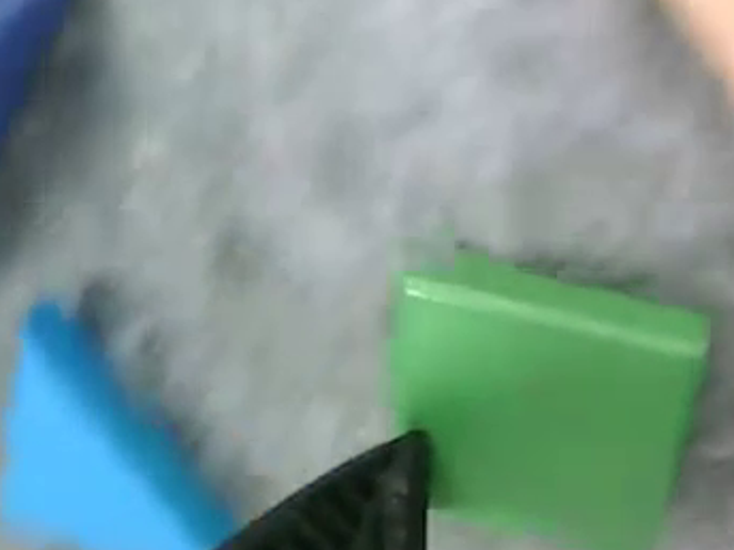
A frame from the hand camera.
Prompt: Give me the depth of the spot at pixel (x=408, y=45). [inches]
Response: 3.9 inches from the camera.

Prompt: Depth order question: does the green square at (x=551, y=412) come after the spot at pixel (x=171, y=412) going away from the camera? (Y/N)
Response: N

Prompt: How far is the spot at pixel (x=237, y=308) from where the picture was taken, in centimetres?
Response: Around 12.1 centimetres.

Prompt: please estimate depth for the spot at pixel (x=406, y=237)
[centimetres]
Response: About 11.1 centimetres.

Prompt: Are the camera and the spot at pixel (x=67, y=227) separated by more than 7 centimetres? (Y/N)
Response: Y

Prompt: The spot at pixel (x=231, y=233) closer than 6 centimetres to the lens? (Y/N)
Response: N

